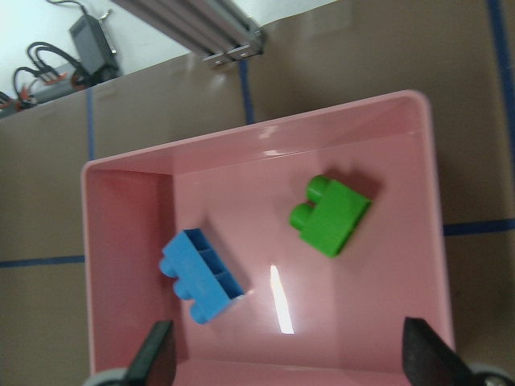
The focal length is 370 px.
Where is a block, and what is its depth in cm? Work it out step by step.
Position in the image: (206, 281)
Endpoints: (172, 239), (222, 310)
Apparent span = sqrt((222 - 172)**2 + (310 - 239)**2) = 87 px
Real span ~ 9.4 cm
Distance from the camera = focal length * real span / apparent span = 370 * 9.4 / 87 = 40.0 cm
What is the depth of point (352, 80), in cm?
36.8
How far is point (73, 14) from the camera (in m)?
0.651
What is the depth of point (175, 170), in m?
0.433
